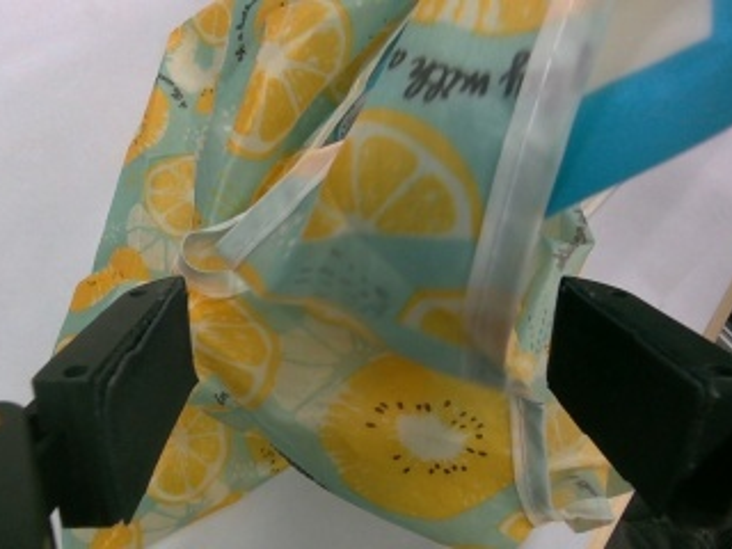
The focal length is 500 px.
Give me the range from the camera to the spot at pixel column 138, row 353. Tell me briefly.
It's roughly 72 mm from the lens.
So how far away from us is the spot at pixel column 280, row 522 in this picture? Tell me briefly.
About 235 mm from the camera.
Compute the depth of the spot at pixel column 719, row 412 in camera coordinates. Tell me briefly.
67 mm, roughly.
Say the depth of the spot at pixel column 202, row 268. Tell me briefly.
Close to 124 mm.
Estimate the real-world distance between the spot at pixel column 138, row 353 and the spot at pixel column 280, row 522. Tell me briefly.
My estimate is 195 mm.
